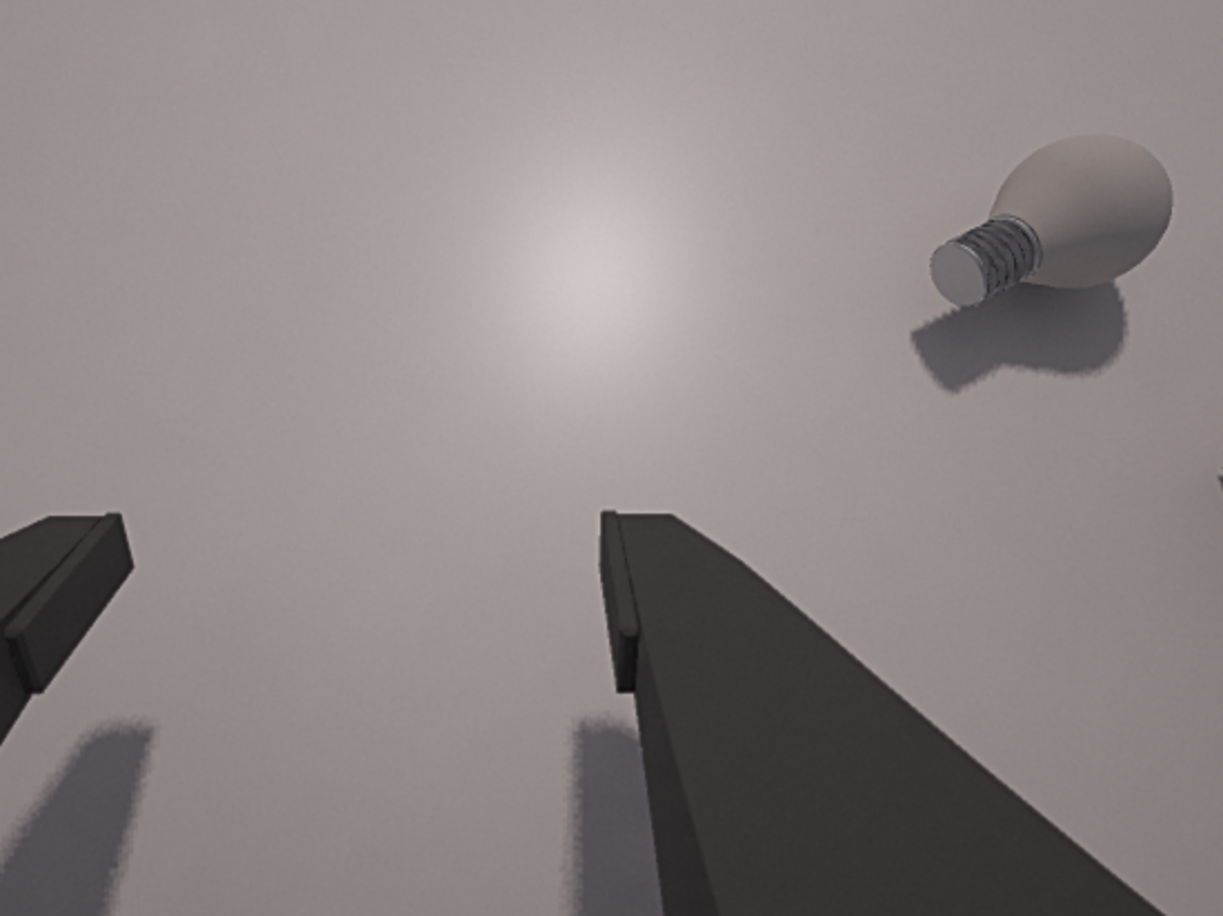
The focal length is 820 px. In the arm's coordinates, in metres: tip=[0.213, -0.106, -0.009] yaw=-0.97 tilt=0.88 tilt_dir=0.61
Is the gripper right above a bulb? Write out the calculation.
Bulb: pixel (1061, 221)
Spot straight below the gripper: (395, 587)
Gap right in the picture: about 0.108 m
Gap up in the picture: about 0.055 m
Picture right, in the arm's axes = (cos(yaw), sin(yaw)) = (cos(-0.97), sin(-0.97)) = (0.565, -0.825)
Picture up, in the arm's axes = (-sin(yaw), cos(yaw)) = (0.825, 0.565)
Move = gap right * picture right + gap up * picture up = 0.108 * (0.565, -0.825) + 0.055 * (0.825, 0.565) = (0.106, -0.058) m
Goal = tip + move = (0.213, -0.106) + (0.106, -0.058) = (0.319, -0.164) m
Distance to move = sqrt(0.106^2 + (-0.058)^2) = 0.121 m
Lined up (within 0.02 m)? 0.121 >= 0.02, so no
